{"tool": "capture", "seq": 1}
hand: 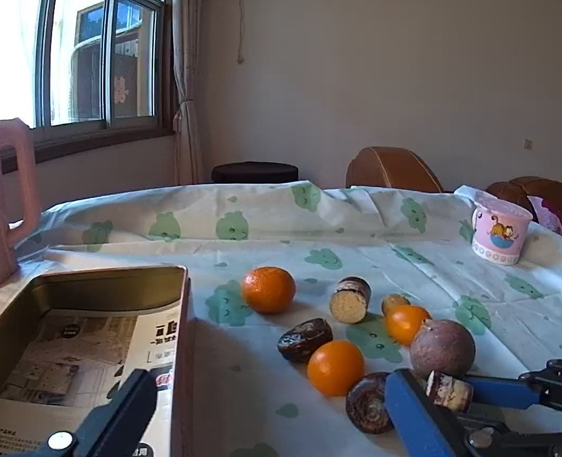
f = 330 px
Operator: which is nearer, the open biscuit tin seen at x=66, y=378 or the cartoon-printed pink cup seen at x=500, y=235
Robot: open biscuit tin
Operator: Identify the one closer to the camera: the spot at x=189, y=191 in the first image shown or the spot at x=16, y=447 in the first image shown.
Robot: spot at x=16, y=447 in the first image shown
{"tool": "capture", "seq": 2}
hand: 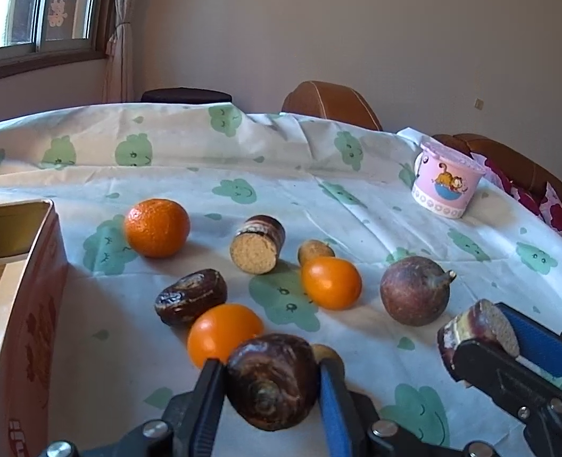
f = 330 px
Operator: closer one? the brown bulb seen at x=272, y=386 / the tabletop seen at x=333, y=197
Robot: brown bulb
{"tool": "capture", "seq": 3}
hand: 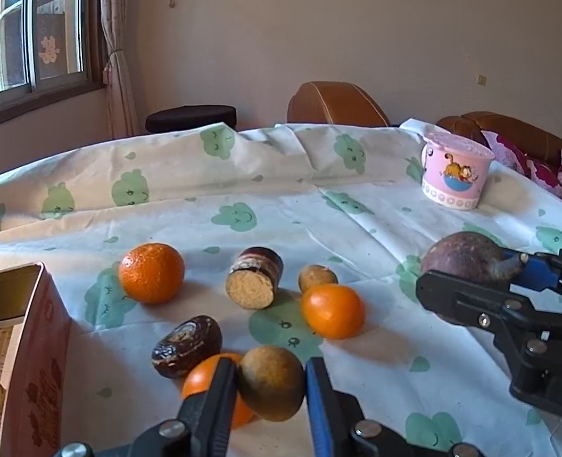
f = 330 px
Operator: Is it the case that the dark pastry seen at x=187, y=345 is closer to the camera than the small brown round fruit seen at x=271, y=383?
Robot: Nope.
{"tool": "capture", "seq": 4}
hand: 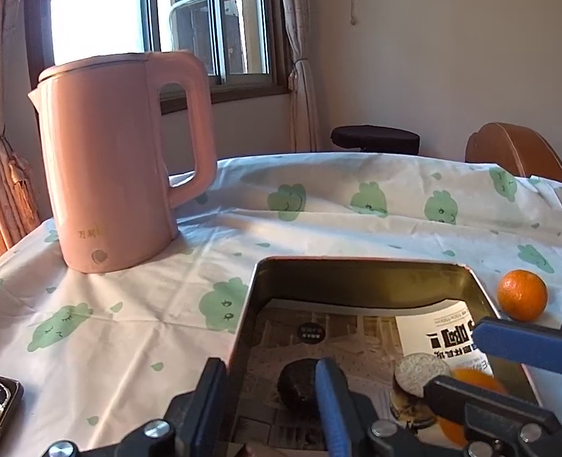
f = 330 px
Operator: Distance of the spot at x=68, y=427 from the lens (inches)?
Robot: 5.3
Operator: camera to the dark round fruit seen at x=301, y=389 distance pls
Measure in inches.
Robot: 5.6
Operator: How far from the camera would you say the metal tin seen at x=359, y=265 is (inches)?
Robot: 8.3
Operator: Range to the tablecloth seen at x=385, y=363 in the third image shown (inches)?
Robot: 6.8
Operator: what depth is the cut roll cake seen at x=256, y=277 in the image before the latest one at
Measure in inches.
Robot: 7.7
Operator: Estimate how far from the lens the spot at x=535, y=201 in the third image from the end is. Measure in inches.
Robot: 90.5
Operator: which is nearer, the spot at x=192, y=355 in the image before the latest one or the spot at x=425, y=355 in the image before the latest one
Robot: spot at x=192, y=355 in the image before the latest one
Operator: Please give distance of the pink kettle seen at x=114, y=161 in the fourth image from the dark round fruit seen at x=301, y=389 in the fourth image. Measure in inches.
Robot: 10.0
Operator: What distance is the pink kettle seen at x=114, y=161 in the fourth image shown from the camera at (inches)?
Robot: 10.7
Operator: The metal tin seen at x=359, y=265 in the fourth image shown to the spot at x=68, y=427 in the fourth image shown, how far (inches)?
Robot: 8.4
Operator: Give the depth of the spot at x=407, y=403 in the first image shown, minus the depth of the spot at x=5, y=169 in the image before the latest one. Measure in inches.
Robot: -38.1
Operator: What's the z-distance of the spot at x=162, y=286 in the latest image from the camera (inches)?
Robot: 10.5
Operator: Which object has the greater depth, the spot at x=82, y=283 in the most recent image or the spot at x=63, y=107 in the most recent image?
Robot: spot at x=82, y=283 in the most recent image
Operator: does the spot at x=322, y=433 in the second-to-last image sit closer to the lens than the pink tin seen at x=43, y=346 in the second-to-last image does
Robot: Yep.
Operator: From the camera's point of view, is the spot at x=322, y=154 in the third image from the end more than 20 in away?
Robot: Nope.
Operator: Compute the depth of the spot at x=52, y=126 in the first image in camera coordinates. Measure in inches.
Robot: 46.3
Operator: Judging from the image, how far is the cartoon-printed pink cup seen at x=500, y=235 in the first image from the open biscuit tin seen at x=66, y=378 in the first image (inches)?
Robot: 21.4
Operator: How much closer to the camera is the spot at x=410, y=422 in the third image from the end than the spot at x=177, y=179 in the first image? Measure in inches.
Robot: 88.2
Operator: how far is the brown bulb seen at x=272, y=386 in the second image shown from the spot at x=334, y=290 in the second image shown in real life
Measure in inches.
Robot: 3.9
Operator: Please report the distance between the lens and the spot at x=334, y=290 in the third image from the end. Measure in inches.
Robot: 7.6
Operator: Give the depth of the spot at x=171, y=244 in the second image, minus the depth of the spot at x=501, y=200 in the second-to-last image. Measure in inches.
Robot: -7.3
